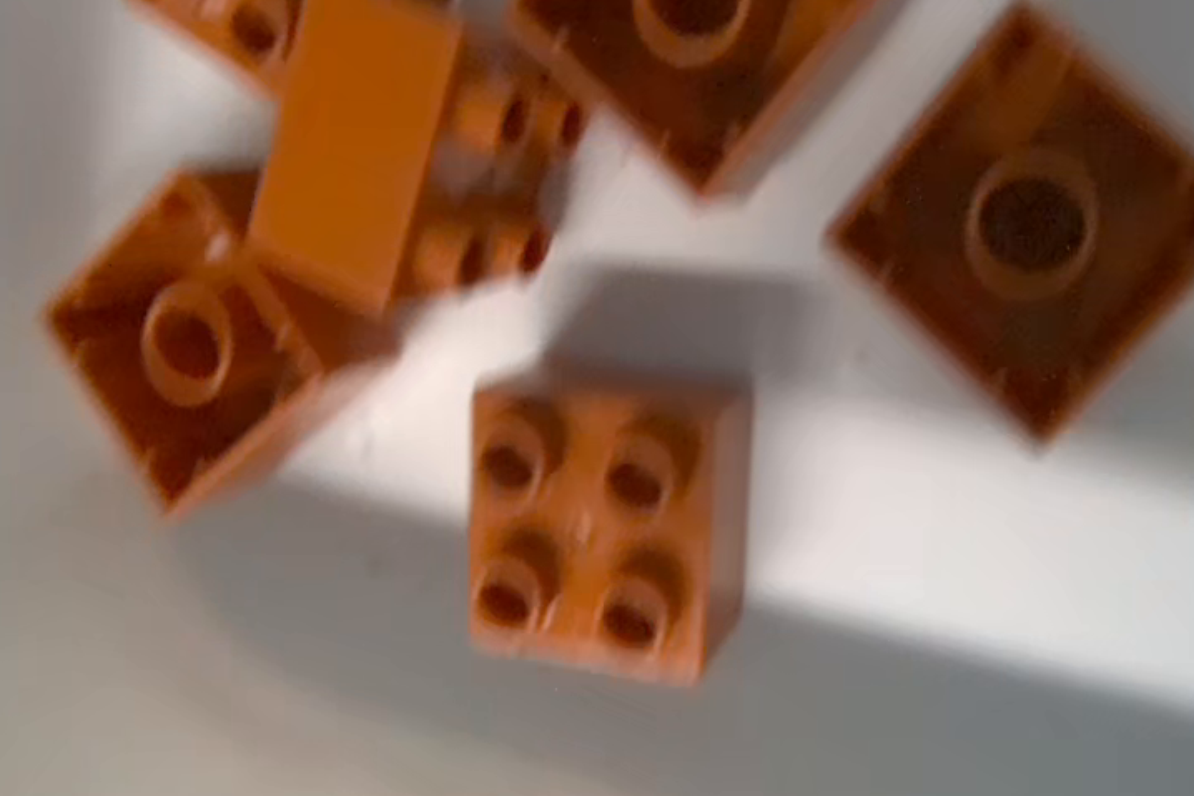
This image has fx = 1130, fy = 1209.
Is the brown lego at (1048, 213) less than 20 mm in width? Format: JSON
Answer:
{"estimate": false}
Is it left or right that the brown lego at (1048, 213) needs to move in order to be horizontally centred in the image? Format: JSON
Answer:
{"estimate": "left"}
